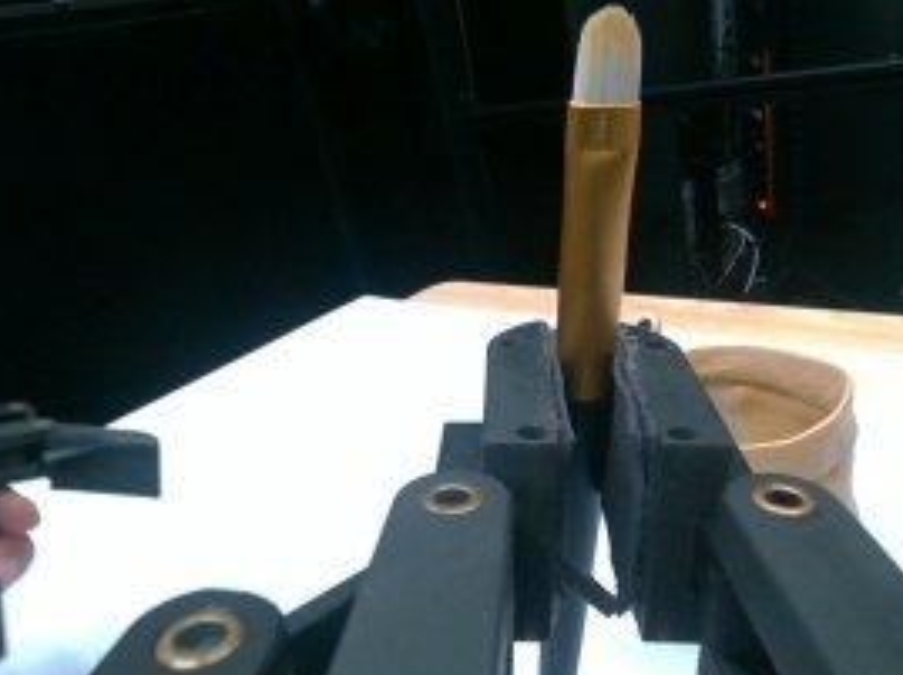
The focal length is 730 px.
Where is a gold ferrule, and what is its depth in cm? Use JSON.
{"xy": [602, 125], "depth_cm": 9.1}
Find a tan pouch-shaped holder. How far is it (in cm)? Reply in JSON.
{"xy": [780, 394], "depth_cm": 26.5}
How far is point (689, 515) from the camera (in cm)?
8.0
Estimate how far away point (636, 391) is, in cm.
9.0
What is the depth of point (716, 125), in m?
1.874
